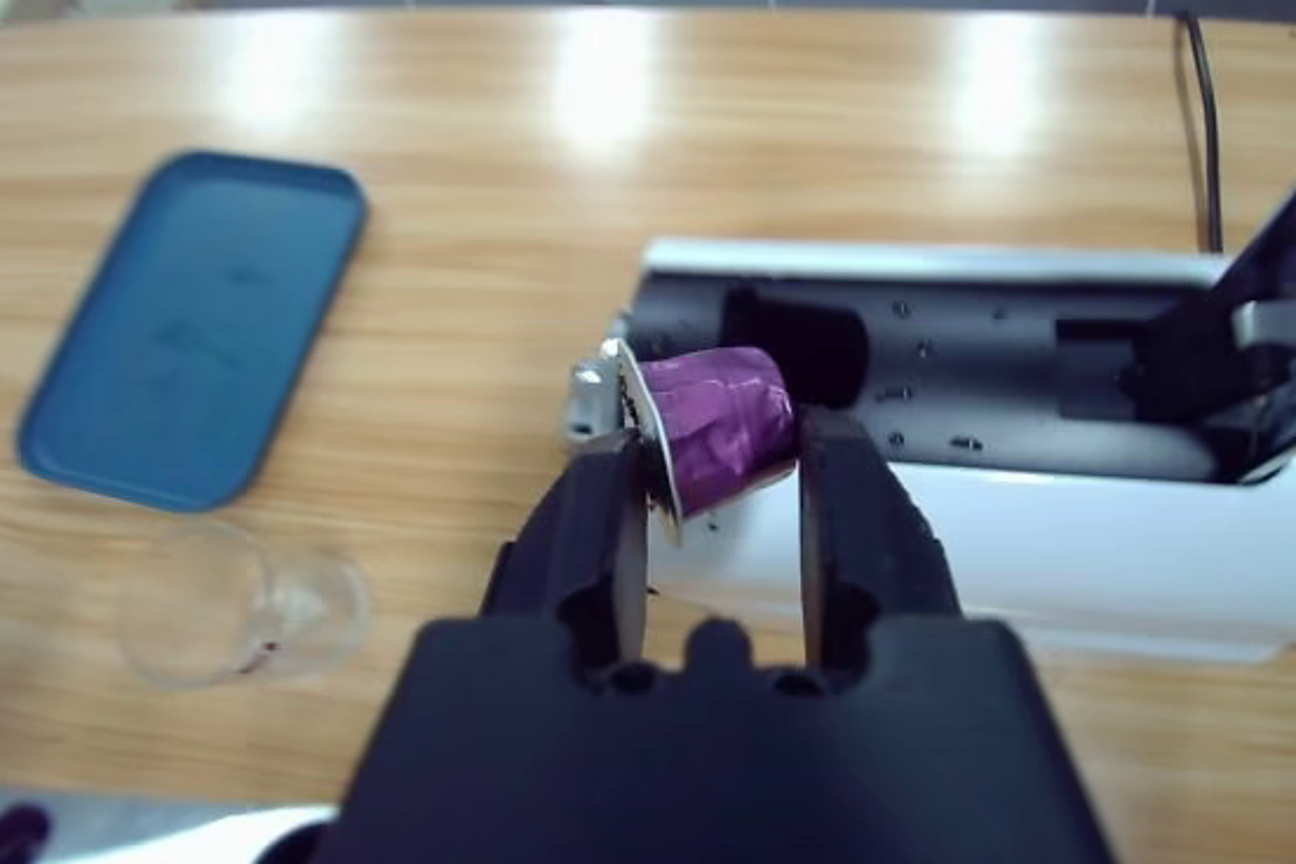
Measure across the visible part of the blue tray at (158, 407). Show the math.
Actual span ≈ 23.5 cm
Edge pixels: (116, 495), (270, 161)
Span in pixels = sqrt((270 - 116)^2 + (495 - 161)^2) = 368 px
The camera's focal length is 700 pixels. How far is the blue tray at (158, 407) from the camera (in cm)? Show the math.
Distance = focal length * actual span / span in pixels = 700 * 23.5 / 368 = 44.7 cm
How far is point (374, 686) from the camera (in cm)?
36.4
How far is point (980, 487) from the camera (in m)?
0.158
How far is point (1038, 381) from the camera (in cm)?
16.1
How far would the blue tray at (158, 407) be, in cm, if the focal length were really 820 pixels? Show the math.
Distance = focal length * actual span / span in pixels = 820 * 23.5 / 368 = 52.4 cm
